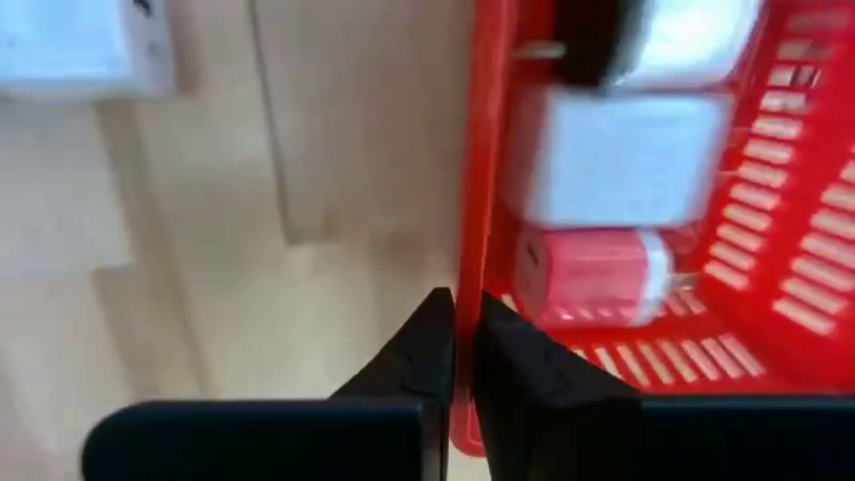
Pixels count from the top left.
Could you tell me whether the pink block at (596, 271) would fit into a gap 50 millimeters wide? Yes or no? Yes.
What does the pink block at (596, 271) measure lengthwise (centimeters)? 4.6 centimeters.
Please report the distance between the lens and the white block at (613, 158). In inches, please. 4.5 inches.
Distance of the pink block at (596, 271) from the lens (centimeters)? 12.1 centimeters.
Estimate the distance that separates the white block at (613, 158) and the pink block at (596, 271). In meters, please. 0.031 meters.
